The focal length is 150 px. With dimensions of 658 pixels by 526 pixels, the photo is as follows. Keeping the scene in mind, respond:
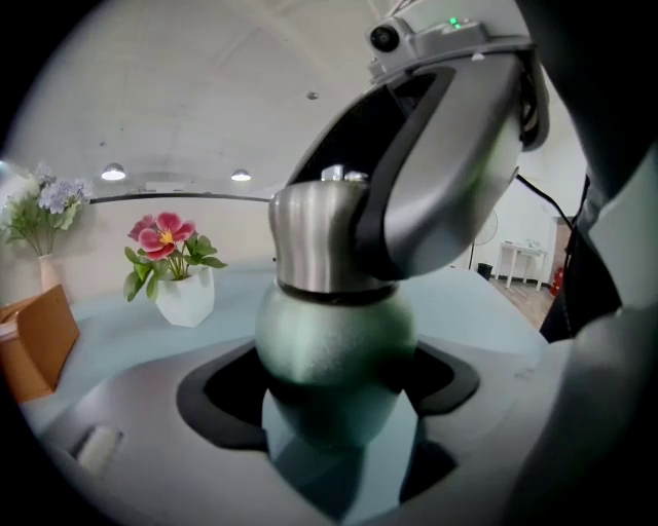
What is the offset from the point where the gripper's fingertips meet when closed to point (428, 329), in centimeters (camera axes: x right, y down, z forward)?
(11.8, 3.3, 6.0)

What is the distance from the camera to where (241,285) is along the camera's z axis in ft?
1.03

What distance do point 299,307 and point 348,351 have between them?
0.098ft

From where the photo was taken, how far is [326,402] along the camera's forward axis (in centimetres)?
6.8

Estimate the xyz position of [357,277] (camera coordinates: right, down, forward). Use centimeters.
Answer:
(1.1, 0.7, 6.4)

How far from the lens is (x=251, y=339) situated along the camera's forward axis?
0.10 meters

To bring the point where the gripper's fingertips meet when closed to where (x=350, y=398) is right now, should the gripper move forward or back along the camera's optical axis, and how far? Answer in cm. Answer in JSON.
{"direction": "back", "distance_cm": 4.2}

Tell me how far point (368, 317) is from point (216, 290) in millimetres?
331

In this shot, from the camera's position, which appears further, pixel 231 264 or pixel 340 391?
pixel 231 264

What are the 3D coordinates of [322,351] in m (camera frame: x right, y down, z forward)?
(-0.004, 0.041, 0.064)

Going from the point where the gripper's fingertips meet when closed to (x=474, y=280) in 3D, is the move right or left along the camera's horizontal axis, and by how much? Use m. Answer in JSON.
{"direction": "right", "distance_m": 0.381}

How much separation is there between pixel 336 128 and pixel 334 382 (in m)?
0.13

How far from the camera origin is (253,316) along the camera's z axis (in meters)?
0.20

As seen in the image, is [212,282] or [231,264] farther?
[231,264]

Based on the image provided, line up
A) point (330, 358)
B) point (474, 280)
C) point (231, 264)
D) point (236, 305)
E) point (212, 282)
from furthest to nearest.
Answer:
point (231, 264) → point (474, 280) → point (236, 305) → point (212, 282) → point (330, 358)

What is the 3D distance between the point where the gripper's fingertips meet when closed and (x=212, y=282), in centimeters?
20.3

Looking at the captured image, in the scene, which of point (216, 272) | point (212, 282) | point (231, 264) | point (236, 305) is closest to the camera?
point (212, 282)

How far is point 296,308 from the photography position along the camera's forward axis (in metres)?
0.07

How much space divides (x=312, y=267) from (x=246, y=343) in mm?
78

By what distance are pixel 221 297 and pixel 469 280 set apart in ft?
1.90

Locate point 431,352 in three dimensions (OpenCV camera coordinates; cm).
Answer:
(6.2, 5.6, 7.7)

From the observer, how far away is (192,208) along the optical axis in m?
0.40

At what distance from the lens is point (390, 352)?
6.8 cm

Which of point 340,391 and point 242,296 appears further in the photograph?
point 242,296

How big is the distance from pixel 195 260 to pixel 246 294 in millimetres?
143

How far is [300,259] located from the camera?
65mm

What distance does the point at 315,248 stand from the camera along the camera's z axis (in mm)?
61
